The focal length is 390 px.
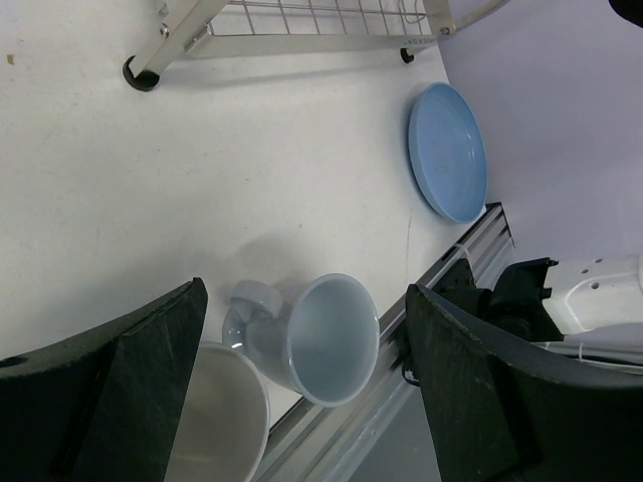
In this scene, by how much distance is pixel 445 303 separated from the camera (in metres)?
0.118

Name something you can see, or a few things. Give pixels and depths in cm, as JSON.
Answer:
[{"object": "light blue mug", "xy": [327, 336], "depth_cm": 30.6}, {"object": "light blue plate", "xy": [447, 152], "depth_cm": 57.2}]

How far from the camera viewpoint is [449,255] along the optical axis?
562 millimetres

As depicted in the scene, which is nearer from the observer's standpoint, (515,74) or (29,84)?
(29,84)

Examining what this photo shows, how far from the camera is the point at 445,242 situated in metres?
0.557

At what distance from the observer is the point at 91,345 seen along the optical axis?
0.086 m

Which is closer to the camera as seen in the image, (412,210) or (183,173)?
(183,173)

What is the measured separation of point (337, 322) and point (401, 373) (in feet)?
0.646

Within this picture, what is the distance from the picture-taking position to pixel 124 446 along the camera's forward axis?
9.0 centimetres

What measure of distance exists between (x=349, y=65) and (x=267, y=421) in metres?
0.388

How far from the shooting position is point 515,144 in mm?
645

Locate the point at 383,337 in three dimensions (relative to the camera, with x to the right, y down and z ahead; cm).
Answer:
(7.1, 10.6, 44.0)

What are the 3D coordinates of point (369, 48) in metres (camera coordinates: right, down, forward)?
(0.059, -0.234, 0.469)

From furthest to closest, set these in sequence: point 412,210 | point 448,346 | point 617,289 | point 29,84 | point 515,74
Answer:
1. point 515,74
2. point 412,210
3. point 617,289
4. point 29,84
5. point 448,346

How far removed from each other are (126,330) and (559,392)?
0.090m

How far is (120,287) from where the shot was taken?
0.259m

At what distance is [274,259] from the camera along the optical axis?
0.349m

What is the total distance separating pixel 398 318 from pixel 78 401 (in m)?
0.417
